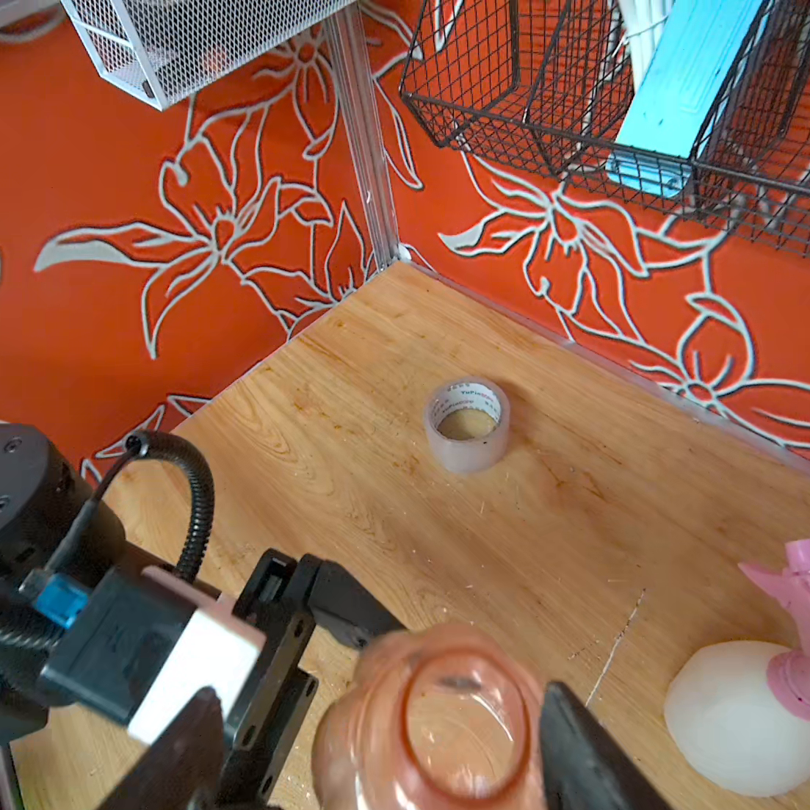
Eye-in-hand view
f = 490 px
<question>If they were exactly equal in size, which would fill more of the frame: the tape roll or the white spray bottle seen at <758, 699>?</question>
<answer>the white spray bottle</answer>
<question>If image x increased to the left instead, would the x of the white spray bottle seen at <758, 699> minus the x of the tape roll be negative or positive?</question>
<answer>negative</answer>
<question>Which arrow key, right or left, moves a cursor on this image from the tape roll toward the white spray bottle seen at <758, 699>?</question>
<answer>right</answer>
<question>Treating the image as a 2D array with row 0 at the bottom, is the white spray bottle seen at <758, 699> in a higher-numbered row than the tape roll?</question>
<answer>no</answer>
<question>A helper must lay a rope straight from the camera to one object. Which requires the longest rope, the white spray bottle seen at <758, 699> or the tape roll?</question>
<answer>the tape roll</answer>
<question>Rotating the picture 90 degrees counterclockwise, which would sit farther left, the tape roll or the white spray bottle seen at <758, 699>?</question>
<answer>the tape roll</answer>
